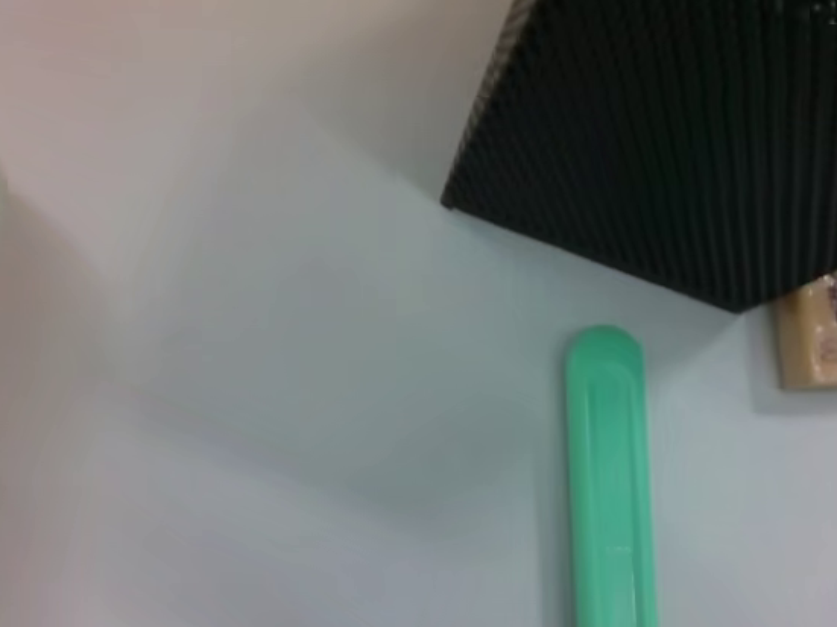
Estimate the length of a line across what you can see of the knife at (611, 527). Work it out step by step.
Actual span ≈ 1.7 cm
Opposite edges: (570, 529), (650, 526)
Apparent span = sqrt((650 - 570)^2 + (529 - 526)^2) = 80 px
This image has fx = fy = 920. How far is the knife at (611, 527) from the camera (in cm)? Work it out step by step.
Distance = focal length * actual span / apparent span = 920 * 1.7 / 80 = 19.6 cm
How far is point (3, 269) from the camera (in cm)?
19.4
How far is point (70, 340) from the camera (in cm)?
19.3
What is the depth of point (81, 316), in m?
0.194
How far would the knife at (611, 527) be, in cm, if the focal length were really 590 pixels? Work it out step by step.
Distance = focal length * actual span / apparent span = 590 * 1.7 / 80 = 12.5 cm
